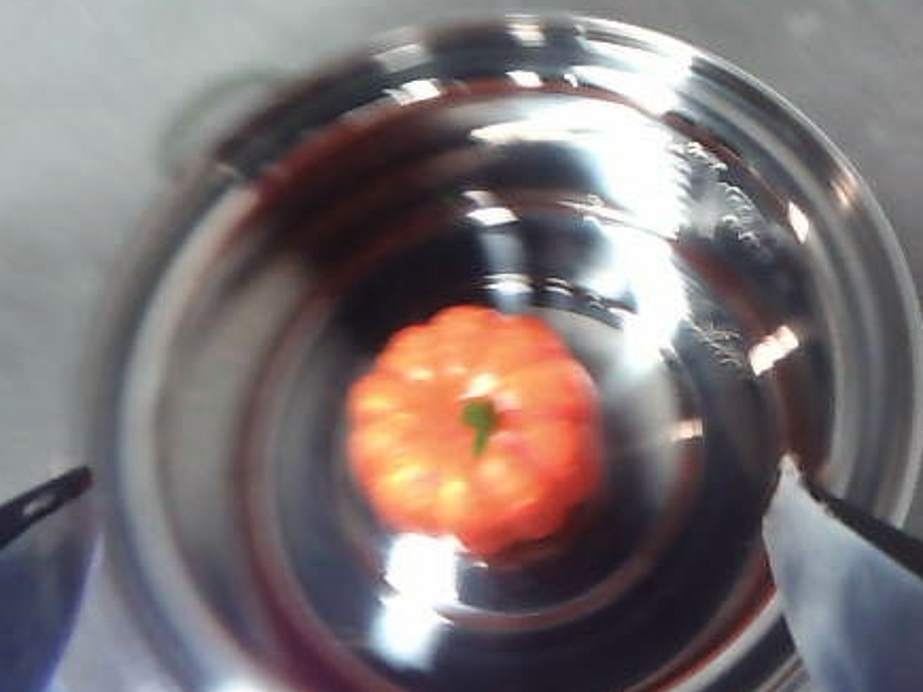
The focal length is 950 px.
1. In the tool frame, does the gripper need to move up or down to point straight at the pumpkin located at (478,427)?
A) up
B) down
B)
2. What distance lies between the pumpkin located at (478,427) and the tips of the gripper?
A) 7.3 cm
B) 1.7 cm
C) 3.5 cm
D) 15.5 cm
D)
